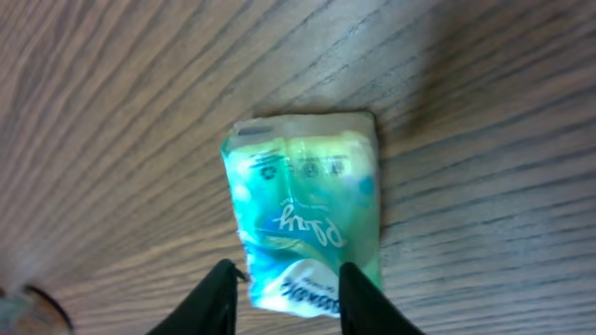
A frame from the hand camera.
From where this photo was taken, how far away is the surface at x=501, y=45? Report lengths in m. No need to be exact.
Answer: 0.09 m.
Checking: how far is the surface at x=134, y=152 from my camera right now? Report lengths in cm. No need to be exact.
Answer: 15 cm.
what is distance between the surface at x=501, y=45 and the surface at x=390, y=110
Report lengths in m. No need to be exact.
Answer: 0.04 m.
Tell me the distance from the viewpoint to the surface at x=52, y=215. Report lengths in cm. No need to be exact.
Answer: 21 cm.
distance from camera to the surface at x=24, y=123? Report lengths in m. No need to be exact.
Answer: 0.18 m.
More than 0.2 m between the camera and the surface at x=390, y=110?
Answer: No.
